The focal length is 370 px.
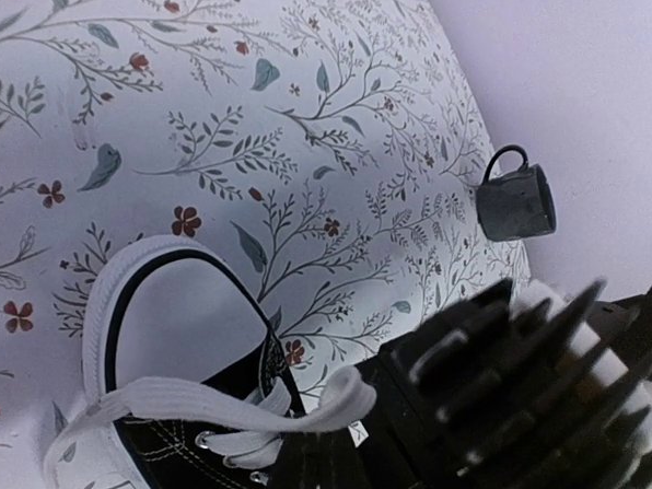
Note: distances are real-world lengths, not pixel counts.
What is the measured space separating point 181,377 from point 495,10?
2.188ft

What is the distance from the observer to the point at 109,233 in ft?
0.488

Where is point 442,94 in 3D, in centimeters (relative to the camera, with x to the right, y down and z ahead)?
(15.5, -19.8, 45.1)

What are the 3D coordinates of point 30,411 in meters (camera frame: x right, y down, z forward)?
(-0.119, 0.069, 0.107)

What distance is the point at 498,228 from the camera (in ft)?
1.427

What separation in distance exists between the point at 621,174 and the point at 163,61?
651mm

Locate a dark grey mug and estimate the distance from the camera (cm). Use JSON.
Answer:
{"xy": [514, 201], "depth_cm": 40.8}

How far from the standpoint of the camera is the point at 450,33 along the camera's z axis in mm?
555

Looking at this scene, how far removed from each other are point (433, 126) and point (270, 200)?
26.9cm

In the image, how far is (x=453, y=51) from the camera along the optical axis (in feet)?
1.834

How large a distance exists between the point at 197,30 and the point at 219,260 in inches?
6.11

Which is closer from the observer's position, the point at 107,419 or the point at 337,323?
the point at 107,419

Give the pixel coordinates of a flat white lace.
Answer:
[222,399]

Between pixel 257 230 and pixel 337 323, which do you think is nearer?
pixel 257 230

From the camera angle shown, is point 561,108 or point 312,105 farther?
point 561,108

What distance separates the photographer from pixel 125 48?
16.3 centimetres

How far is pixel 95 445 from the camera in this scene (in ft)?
0.405

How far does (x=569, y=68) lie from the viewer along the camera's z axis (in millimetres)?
465

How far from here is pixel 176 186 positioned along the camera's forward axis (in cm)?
17.7
